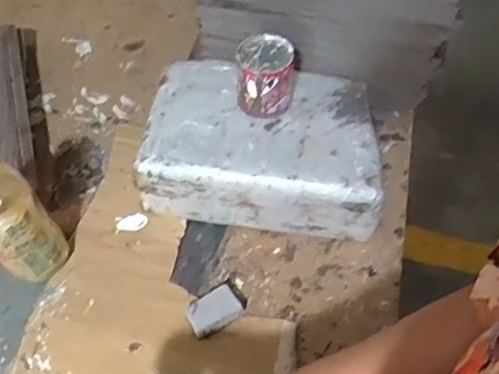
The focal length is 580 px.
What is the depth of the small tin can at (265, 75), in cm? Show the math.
Endpoints: (265, 33), (265, 117)
Real size ≈ 10.0 cm
Size in pixels = 117 − 33 = 84 px
Depth = focal length × real size ÷ size in pixels = 580 × 10.0 ÷ 84 = 69.0 cm
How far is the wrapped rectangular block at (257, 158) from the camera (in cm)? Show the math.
Endpoints: (137, 152), (383, 186)
Real size ≈ 31.1 cm
Size in pixels = √((383 − 137)² + (186 − 152)²) = 248 px
Depth = focal length × real size ÷ size in pixels = 580 × 31.1 ÷ 248 = 72.7 cm
